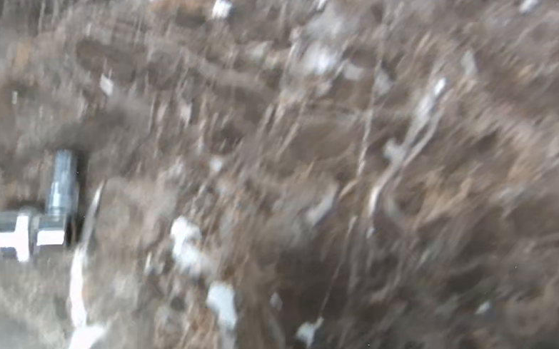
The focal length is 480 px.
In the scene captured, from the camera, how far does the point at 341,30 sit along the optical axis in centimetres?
18.4

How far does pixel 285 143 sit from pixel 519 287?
0.084 meters

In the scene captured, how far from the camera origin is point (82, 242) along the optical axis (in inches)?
6.23

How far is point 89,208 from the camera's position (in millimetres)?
160

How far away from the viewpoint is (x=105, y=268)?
0.519 feet

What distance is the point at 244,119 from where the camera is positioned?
17.4 centimetres

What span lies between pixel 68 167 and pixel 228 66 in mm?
67

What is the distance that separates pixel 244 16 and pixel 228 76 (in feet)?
0.076

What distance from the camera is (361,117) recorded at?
180mm

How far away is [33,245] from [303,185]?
0.092 meters

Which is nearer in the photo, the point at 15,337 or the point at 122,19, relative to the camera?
the point at 15,337

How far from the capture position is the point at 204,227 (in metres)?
0.166

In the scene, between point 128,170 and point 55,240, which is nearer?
point 55,240

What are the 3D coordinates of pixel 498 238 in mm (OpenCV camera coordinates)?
(68, 18, 180)

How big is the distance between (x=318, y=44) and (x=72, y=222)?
10.6cm

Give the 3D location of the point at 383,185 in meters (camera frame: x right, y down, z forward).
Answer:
(0.033, 0.003, 0.177)

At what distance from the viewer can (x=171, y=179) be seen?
166 mm

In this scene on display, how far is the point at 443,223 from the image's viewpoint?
7.02 inches

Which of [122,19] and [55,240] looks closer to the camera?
[55,240]

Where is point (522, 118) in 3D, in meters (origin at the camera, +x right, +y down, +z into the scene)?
(0.081, -0.019, 0.188)

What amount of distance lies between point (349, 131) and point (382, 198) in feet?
0.078
